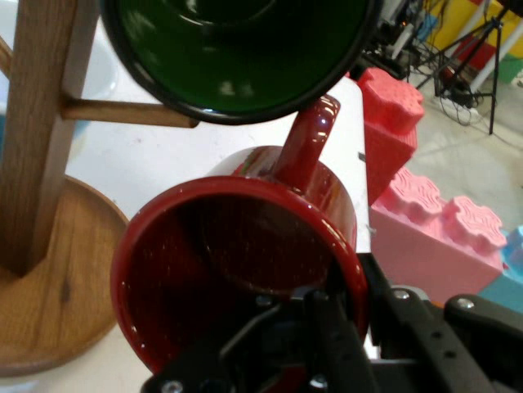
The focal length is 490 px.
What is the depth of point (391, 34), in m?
2.673
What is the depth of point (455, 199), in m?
1.061
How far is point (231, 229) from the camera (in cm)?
22.4
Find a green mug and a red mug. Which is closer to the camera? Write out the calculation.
Green mug: at (225, 61), depth ≈ 17.9 cm
Red mug: at (264, 225), depth ≈ 22.1 cm
Compare the depths: 17.9 < 22.1
Closer to the camera: green mug
